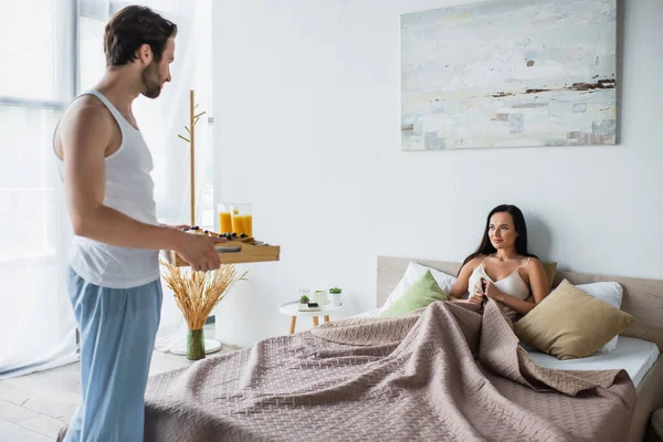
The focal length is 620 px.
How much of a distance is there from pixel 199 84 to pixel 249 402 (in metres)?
3.13

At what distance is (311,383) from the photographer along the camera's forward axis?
7.33ft

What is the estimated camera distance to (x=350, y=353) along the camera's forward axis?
259cm

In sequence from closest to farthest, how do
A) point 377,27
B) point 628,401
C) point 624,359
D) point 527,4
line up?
point 628,401 → point 624,359 → point 527,4 → point 377,27

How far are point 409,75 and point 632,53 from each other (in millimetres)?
1152

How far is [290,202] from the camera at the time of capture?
4117 mm

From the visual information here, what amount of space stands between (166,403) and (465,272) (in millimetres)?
1750

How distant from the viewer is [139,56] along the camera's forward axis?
1519 mm

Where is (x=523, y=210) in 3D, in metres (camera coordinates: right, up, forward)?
(1.01, 0.06, 3.25)

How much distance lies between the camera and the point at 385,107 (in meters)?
3.70

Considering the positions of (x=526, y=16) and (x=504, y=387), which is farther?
(x=526, y=16)

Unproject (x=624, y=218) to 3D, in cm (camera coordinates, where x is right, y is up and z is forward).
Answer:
(142, 1, 299)

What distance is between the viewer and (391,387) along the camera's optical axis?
2.16 meters

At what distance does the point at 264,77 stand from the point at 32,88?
1.46m

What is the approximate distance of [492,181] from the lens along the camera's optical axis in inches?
131

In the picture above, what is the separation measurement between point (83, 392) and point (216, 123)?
3148 mm

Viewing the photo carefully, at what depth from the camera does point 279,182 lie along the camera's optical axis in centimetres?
416

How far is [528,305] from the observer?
294 centimetres

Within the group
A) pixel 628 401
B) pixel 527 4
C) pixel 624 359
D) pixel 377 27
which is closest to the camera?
pixel 628 401

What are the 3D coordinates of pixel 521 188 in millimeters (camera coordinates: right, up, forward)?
(995, 171, 3254)

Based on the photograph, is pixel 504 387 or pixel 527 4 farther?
pixel 527 4

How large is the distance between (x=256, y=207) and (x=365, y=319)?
5.33 feet
